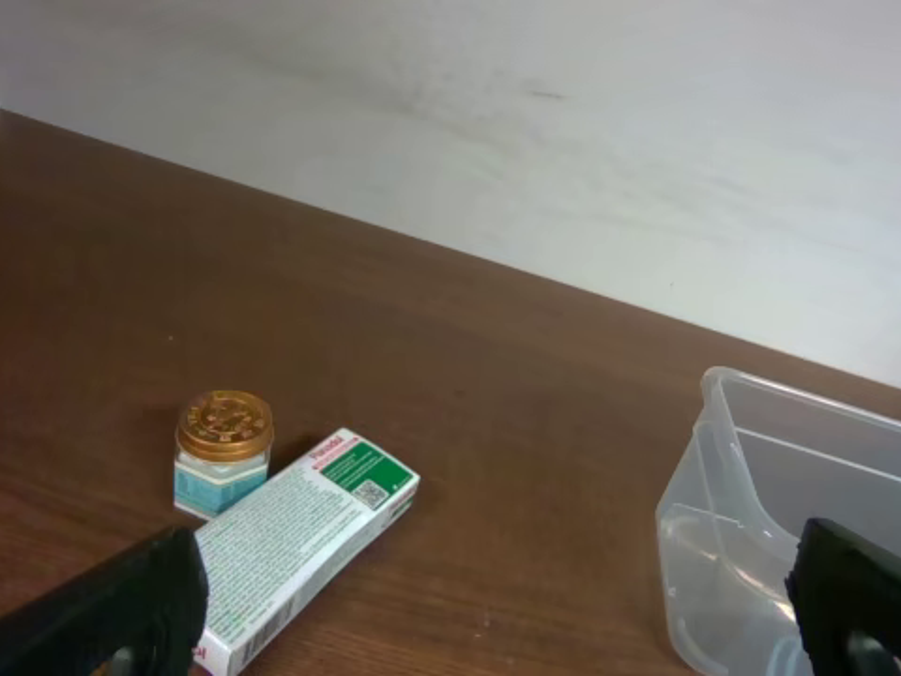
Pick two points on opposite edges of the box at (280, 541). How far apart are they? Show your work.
Real span ≈ 5.0 cm
Edge pixels: (241, 502), (323, 585)
Apparent span = √((323 - 241)² + (585 - 502)²) = 117 px
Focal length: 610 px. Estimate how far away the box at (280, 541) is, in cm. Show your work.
Depth = focal length · real span / apparent span = 610 · 5.0 / 117 = 26.1 cm
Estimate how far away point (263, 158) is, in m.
0.618
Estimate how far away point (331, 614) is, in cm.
25.8
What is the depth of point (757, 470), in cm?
34.8
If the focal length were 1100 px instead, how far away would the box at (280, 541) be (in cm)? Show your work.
Depth = focal length · real span / apparent span = 1100 · 5.0 / 117 = 47.0 cm
